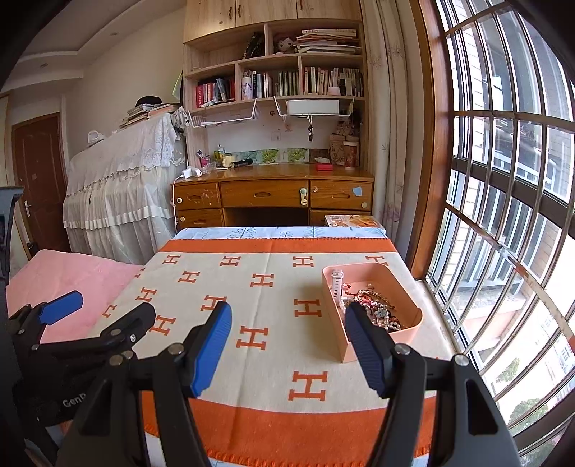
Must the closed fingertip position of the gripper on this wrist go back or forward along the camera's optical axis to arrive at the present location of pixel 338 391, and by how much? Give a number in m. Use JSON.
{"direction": "forward", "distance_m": 0.101}

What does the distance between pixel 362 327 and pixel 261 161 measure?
5.388 feet

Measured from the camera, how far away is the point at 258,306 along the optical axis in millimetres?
378

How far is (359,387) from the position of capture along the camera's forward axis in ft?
0.76

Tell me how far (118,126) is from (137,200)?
0.86 m

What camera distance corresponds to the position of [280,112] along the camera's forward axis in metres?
1.14

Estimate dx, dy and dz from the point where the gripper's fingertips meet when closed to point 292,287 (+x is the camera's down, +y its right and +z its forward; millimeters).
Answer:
(41, 7, 292)

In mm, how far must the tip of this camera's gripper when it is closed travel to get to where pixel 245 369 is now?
199

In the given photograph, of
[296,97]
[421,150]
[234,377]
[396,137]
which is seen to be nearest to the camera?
[234,377]

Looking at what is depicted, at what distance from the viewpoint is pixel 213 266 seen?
49.8cm

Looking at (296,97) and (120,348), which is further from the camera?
(296,97)

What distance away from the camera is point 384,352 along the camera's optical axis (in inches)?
3.02

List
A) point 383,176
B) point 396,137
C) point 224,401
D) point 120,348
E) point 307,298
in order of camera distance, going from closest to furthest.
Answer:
1. point 120,348
2. point 224,401
3. point 307,298
4. point 396,137
5. point 383,176

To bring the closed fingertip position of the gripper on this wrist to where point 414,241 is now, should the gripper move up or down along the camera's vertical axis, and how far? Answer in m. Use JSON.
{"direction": "up", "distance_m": 0.066}

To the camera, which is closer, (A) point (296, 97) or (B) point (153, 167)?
(A) point (296, 97)

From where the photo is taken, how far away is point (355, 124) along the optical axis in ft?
4.12

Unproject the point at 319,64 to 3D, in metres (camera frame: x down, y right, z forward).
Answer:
(-1.182, 0.202, 1.041)

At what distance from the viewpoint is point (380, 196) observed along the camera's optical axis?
1045mm

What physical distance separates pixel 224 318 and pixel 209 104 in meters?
1.56

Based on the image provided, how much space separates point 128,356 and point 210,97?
167.3 cm

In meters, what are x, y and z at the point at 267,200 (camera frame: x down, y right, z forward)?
(-0.251, -0.111, 1.161)

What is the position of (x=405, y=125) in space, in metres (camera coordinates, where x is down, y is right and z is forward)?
(-0.569, 0.546, 0.805)

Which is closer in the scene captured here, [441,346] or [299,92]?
[441,346]

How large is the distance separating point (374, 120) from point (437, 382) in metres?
1.15

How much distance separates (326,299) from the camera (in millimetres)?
366

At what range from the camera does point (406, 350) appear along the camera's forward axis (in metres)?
0.07

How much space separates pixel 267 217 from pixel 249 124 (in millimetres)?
771
